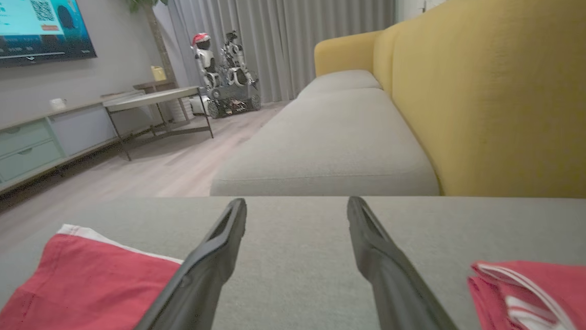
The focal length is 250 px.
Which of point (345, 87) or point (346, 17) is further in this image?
point (346, 17)

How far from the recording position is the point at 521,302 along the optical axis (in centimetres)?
16.4

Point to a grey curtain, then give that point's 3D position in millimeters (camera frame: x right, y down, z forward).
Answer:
[298, 26], at (75, -1818, 3454)

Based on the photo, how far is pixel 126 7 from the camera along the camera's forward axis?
2.95 meters

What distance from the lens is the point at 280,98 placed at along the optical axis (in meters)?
3.86

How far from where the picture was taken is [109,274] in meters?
0.22

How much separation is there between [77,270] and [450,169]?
2.012 feet

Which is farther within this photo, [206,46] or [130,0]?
[206,46]

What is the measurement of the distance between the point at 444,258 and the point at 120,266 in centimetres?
31.2

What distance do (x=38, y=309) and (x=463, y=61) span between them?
668 millimetres

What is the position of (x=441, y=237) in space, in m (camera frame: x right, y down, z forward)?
(0.165, 0.081, 0.272)

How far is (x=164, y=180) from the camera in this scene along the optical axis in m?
1.60

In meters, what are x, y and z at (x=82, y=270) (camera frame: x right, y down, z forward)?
(-0.193, 0.096, 0.218)

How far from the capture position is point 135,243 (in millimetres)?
353

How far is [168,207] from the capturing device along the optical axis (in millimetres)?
461

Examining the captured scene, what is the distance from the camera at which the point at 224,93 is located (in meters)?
3.35

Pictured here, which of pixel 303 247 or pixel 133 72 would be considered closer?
pixel 303 247

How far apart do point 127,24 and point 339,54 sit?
2422 mm
